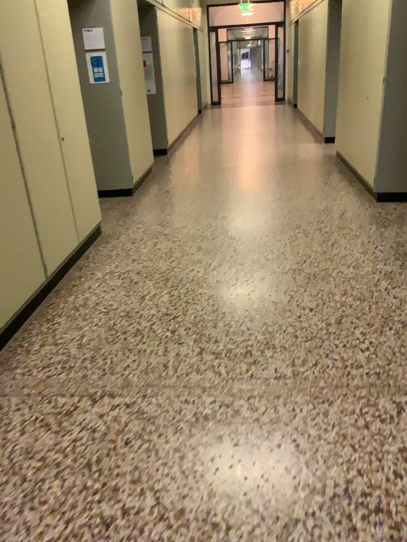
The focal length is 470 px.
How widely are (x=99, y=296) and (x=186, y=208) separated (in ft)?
6.71

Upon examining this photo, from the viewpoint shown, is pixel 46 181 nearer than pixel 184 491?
No

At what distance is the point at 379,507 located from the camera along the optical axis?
5.28ft

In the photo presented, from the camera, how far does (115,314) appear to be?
296cm

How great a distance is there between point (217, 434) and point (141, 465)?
0.33 metres

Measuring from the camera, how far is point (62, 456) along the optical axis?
74.7 inches

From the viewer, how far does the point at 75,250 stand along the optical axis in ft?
12.3

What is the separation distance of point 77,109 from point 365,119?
2.97 m

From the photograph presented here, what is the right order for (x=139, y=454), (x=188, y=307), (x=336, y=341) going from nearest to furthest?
(x=139, y=454), (x=336, y=341), (x=188, y=307)

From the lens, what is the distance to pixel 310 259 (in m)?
3.57

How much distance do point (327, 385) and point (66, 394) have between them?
125 cm

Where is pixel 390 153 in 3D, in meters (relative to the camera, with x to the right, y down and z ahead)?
(1.78, -1.13, 4.47)

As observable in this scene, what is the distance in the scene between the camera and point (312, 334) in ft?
8.62

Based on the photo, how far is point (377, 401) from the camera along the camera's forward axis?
2.09 m

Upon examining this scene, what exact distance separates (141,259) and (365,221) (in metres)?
2.06

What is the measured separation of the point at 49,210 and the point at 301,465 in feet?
7.54

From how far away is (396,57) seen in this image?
4.19 meters

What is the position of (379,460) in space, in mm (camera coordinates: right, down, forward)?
(669, 724, 1789)

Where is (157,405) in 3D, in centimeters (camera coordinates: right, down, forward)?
(-21, 62, 216)

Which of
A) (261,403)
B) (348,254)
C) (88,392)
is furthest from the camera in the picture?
(348,254)

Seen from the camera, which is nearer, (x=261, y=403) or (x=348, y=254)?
(x=261, y=403)

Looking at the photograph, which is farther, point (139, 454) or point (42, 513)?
point (139, 454)

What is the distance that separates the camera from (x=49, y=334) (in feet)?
9.10
